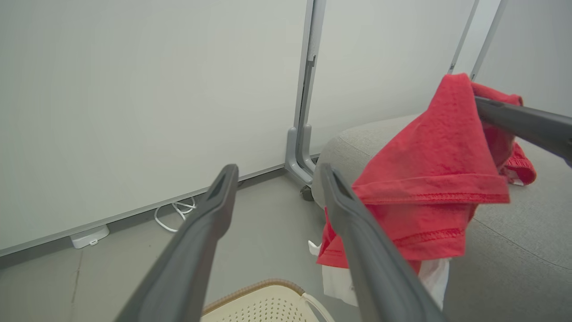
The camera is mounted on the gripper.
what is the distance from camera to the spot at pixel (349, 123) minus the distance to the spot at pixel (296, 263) 42.7 centimetres
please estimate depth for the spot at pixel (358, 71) 91.8 centimetres
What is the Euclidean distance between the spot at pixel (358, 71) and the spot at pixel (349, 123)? 24.1 centimetres
